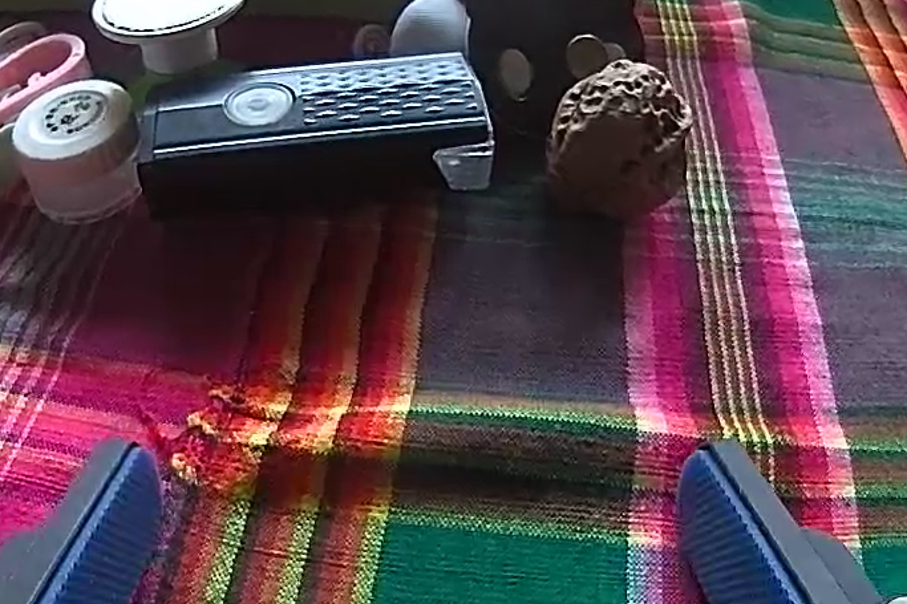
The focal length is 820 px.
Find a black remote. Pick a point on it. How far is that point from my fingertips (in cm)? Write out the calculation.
Where the fingertips would meet: pixel (419, 463), depth ~ 12.9 cm
Black remote: pixel (314, 133), depth ~ 14.6 cm
Ahead = object depth - fingertip depth = 14.6 - 12.9 = 1.7 cm
Right of the fingertips ~ -1.9 cm
Down from the fingertips ~ -5.5 cm
Straight-line distance = sqrt(ahead**2 + right**2 + down**2) = sqrt(1.7**2 + (-1.9)**2 + (-5.5)**2) = 6.1 cm
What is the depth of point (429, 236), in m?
0.158
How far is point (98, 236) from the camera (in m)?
0.159
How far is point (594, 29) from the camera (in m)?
0.176
